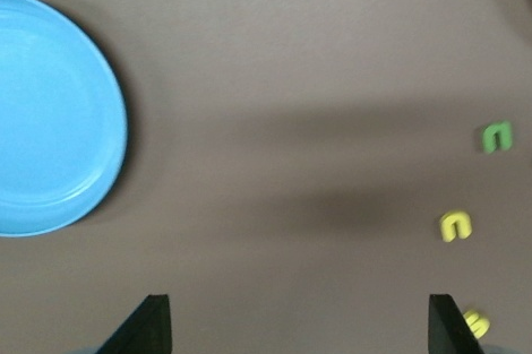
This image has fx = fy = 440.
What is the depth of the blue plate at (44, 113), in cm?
35.7
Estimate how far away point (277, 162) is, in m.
0.38
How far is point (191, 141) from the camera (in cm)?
37.3
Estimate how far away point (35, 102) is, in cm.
35.6
